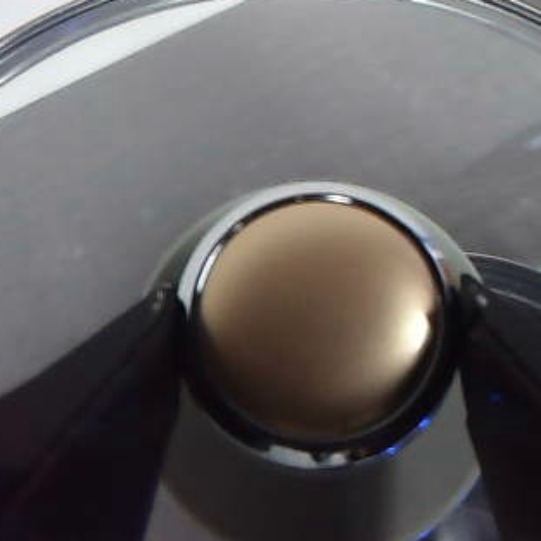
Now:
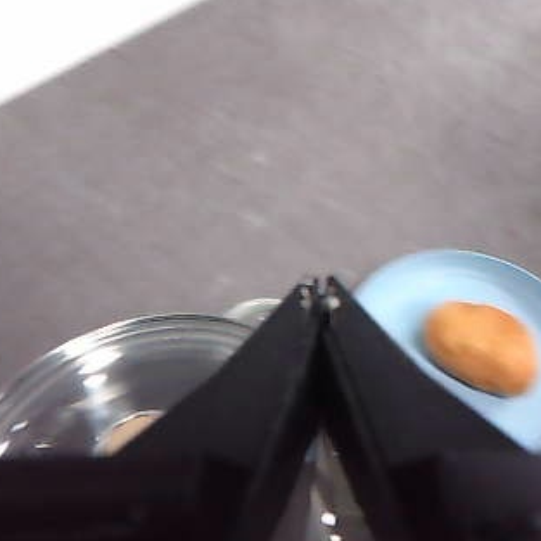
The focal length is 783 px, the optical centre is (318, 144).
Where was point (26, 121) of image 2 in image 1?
out of view
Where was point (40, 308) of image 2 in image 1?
hidden
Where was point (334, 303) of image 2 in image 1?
on the gripper
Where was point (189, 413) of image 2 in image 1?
on the gripper
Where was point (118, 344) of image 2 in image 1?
hidden
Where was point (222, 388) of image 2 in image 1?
on the gripper
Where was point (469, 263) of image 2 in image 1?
out of view
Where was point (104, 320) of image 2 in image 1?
hidden
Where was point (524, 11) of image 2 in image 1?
out of view
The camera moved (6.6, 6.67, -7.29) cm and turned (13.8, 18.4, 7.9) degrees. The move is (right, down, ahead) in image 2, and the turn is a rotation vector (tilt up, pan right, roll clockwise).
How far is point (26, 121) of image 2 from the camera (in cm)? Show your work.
In image 1: out of view, so can't triangulate
Depth by eye ≈ 85.1 cm
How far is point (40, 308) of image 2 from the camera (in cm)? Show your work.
In image 1: hidden, so can't triangulate
Depth by eye ≈ 67.2 cm
